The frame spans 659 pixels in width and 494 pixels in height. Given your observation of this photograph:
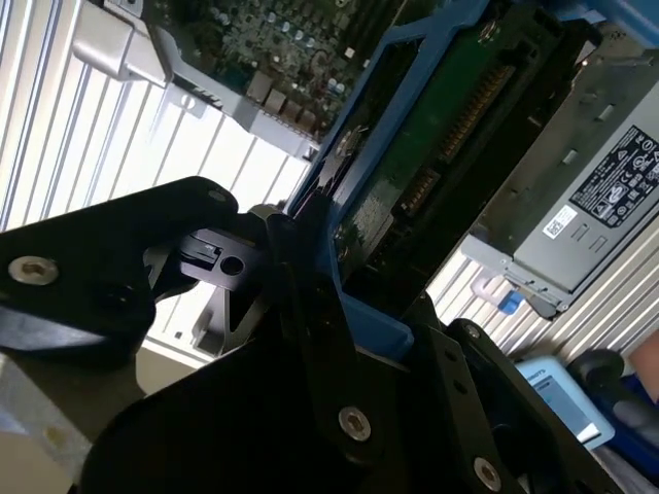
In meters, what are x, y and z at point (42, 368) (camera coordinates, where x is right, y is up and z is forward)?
(-0.045, -0.019, 0.063)

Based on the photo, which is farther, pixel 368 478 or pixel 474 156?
pixel 474 156

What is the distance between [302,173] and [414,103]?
0.352 meters

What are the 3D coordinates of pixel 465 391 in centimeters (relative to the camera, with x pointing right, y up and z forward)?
(3.1, -3.2, 9.0)

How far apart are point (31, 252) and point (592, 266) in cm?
37.1

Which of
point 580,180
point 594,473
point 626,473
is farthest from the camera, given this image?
point 626,473

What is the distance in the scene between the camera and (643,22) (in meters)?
0.096

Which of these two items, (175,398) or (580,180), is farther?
(580,180)

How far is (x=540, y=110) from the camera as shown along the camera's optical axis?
103 millimetres

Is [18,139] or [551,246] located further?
[18,139]

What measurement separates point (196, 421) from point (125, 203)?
53 millimetres

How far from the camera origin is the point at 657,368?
2.304ft

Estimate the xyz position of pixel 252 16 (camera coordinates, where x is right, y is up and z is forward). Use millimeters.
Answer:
(-72, 219, 388)

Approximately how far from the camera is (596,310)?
1.808 feet

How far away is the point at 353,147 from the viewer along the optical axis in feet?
0.520

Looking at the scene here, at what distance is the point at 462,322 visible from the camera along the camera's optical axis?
0.124 meters

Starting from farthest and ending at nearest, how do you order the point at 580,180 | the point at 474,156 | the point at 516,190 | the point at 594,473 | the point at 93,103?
1. the point at 93,103
2. the point at 516,190
3. the point at 580,180
4. the point at 474,156
5. the point at 594,473

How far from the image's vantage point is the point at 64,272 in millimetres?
70

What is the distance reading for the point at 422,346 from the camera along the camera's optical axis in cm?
10.4

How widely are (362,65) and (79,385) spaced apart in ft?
1.318

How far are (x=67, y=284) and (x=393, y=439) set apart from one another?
0.215ft

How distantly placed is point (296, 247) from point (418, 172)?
40mm

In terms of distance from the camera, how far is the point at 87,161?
465 millimetres
